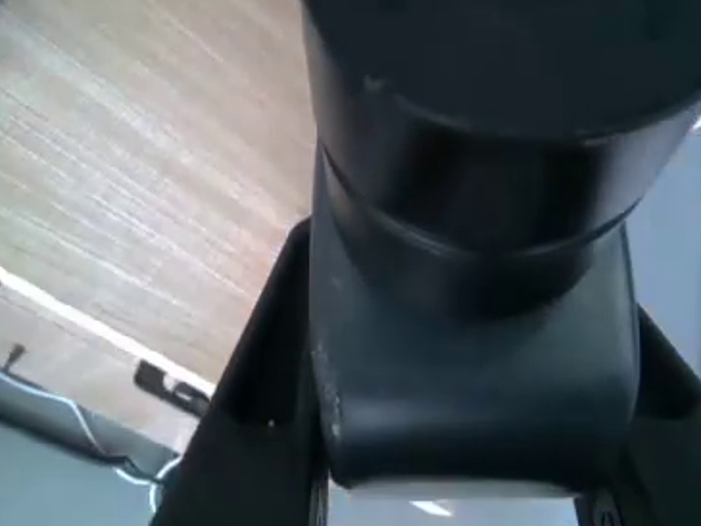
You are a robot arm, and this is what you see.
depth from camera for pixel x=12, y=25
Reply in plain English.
Relative to the camera, pixel x=12, y=25 sits at a depth of 38.8 cm.

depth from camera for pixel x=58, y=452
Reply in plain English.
Relative to the camera, pixel x=58, y=452 sits at a depth of 100.8 cm.

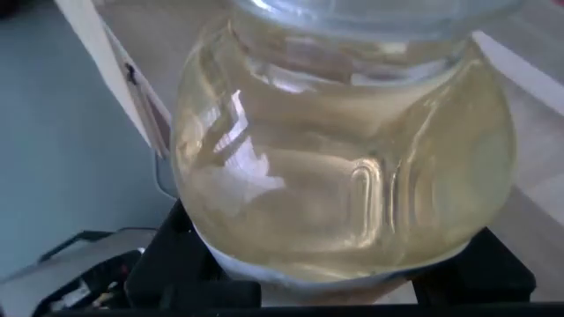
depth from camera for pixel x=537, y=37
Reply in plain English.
Relative to the camera, pixel x=537, y=37 sits at a depth of 37.8 cm.

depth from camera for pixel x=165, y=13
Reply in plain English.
Relative to the camera, pixel x=165, y=13 sits at a depth of 71.4 cm.

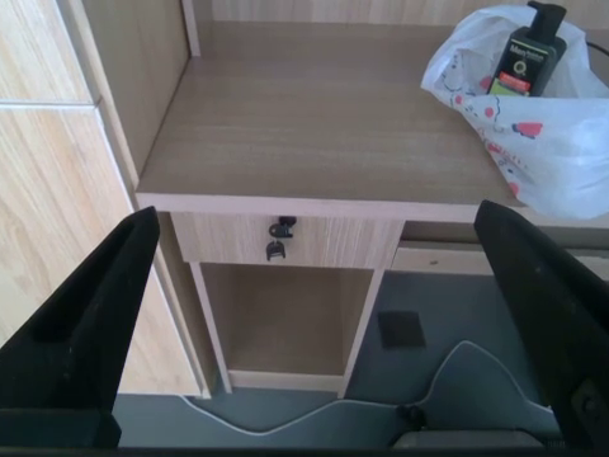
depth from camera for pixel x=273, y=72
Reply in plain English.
Relative to the camera, pixel x=273, y=72 sits at a depth of 65.0 cm.

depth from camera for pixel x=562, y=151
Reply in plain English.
Relative to the camera, pixel x=562, y=151 sits at a depth of 43.4 cm.

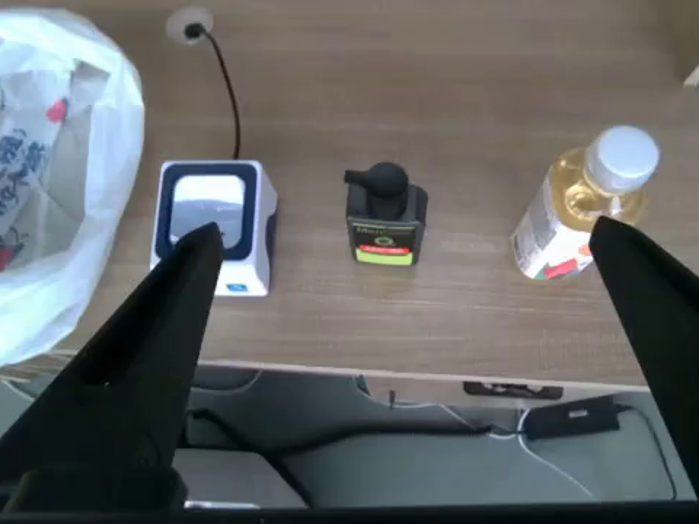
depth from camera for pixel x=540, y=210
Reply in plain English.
Relative to the camera, pixel x=540, y=210 sits at a depth of 36.9 cm.

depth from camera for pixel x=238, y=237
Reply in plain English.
Relative to the camera, pixel x=238, y=237 sits at a depth of 41.8 cm.

